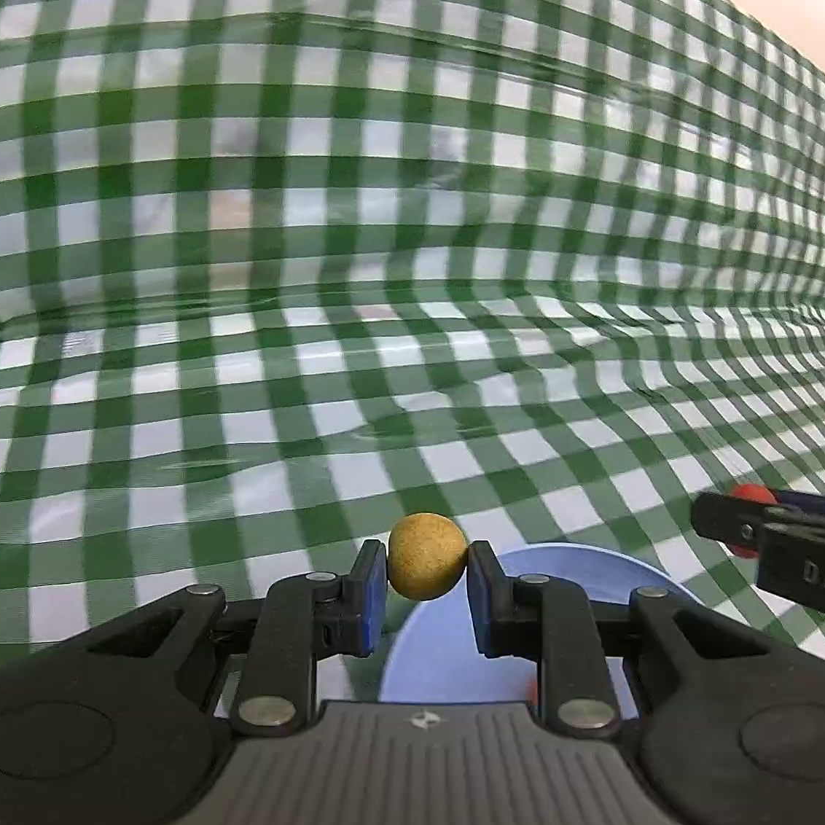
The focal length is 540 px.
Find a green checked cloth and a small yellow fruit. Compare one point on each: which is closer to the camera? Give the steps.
Green checked cloth: at (255, 250), depth ≈ 40.8 cm
Small yellow fruit: at (425, 546), depth ≈ 14.1 cm
Depths: 14.1 < 40.8
Answer: small yellow fruit
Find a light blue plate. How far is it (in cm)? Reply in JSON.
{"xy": [433, 661], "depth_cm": 24.0}
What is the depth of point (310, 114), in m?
0.369
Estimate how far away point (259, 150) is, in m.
0.369
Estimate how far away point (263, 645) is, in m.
0.074
